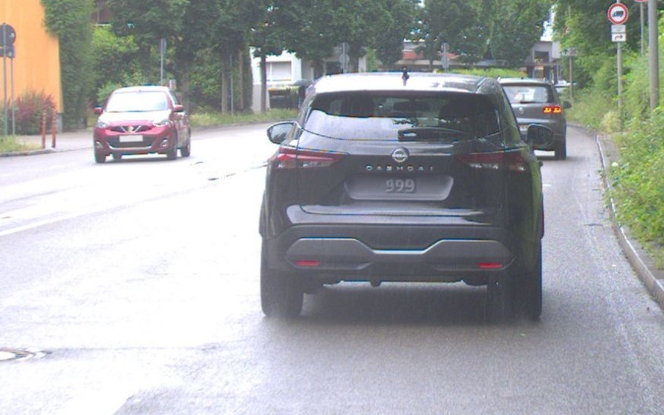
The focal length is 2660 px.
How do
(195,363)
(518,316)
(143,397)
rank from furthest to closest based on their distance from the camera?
(518,316), (195,363), (143,397)

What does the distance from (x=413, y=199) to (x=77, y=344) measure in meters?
2.20

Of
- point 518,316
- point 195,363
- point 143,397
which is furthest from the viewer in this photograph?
point 518,316

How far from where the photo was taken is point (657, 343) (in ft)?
52.7

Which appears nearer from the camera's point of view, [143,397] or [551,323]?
[143,397]

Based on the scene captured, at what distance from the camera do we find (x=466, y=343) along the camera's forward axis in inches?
627

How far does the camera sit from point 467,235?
16017 millimetres

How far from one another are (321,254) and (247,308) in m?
2.06

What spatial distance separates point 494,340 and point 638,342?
2.85 ft

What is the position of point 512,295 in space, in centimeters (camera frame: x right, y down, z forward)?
(109, 53, 1613)

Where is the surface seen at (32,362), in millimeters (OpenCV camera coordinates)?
(-1624, 833, 14491)

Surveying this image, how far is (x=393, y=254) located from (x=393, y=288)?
0.89 feet

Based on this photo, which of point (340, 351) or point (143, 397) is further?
point (340, 351)

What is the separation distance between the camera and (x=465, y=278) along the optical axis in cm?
1600

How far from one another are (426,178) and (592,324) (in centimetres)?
192

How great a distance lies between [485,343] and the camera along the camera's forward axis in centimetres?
1592

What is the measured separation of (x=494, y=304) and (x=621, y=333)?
0.87 m

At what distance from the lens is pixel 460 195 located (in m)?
16.0

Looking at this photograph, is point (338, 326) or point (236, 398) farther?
point (338, 326)

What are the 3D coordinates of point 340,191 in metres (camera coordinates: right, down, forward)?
(0.05, -0.10, 16.08)

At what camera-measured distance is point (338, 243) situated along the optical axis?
16.1 metres

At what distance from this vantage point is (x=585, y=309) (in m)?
18.3

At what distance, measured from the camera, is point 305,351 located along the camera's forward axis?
50.2ft
